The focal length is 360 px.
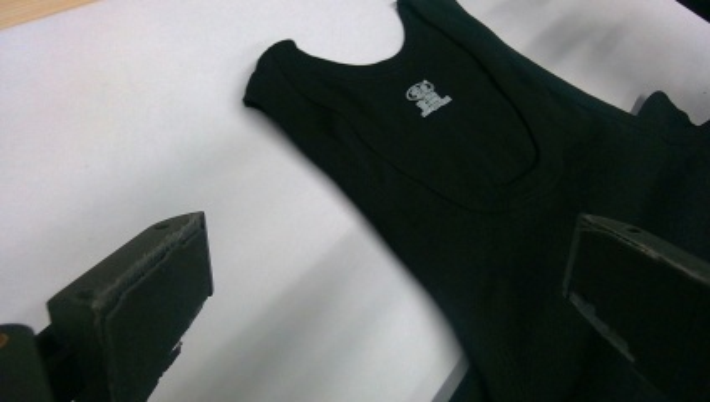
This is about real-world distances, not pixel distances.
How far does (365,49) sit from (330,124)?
0.08 meters

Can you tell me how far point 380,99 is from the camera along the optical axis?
0.23 metres

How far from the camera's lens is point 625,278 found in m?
0.07

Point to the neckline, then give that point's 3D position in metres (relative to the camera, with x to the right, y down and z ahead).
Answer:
[354, 71], at (-0.001, -0.084, 0.234)

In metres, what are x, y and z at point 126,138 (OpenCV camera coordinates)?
(-0.114, -0.031, 0.180)

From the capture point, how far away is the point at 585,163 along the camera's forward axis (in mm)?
248

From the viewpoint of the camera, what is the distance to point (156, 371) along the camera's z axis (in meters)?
0.07

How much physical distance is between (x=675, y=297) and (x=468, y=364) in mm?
122

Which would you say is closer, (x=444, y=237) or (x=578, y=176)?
(x=444, y=237)

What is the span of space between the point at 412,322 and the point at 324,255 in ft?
0.17

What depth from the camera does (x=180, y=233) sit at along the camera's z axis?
2.91 inches

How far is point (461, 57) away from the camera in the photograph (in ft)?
0.88

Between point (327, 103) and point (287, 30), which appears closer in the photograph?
point (327, 103)

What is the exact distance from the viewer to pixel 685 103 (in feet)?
1.06

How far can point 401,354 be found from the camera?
0.16 metres

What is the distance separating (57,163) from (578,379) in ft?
0.88

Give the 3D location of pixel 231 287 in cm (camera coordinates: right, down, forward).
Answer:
(-5.4, 3.8, 16.0)

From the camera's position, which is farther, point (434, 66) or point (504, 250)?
point (434, 66)
